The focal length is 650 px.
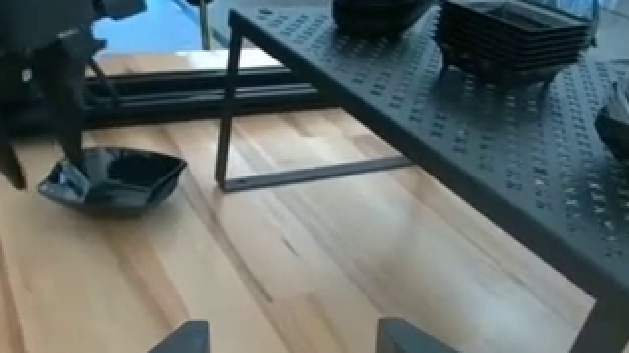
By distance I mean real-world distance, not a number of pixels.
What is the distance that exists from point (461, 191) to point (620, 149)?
0.067 m

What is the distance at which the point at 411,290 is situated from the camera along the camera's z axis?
16.81 inches

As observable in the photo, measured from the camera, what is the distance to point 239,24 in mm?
433

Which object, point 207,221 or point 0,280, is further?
point 207,221

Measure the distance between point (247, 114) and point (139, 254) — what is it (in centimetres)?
25.2

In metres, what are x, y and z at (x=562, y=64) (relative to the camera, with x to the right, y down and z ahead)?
(0.134, -0.060, 0.377)

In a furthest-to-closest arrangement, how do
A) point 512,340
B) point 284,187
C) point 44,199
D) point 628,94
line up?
1. point 284,187
2. point 44,199
3. point 512,340
4. point 628,94

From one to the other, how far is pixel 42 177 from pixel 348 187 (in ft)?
0.792

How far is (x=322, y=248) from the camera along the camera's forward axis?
453mm

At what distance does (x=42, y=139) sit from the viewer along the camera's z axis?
1.708 ft

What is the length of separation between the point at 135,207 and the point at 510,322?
25.5cm

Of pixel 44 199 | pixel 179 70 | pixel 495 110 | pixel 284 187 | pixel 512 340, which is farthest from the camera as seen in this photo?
pixel 179 70

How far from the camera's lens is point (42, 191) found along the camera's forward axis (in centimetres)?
42.6

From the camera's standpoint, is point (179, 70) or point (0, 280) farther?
point (179, 70)

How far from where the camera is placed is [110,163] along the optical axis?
0.450 m

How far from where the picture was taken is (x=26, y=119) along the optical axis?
1.669 feet

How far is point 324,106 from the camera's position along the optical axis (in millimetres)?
675

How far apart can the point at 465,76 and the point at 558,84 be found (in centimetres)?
5.6

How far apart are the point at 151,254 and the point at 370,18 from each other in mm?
201

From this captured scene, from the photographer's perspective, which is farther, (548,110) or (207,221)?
(207,221)

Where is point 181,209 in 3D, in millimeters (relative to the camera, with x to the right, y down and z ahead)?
(-98, 24, 466)

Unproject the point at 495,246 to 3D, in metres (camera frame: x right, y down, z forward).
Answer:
(0.131, 0.053, 0.492)

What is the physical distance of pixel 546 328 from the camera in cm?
41.8
